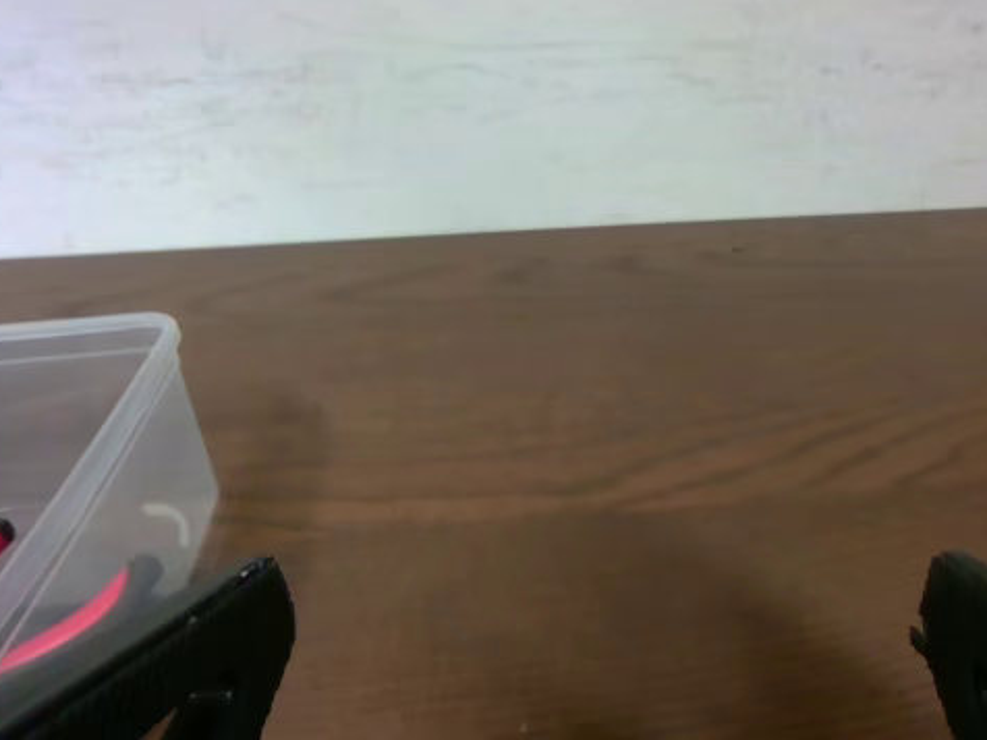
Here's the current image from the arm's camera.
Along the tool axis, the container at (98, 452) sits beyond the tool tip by one hundred seventeen millimetres.
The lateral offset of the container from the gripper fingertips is one hundred sixty-six millimetres to the left.
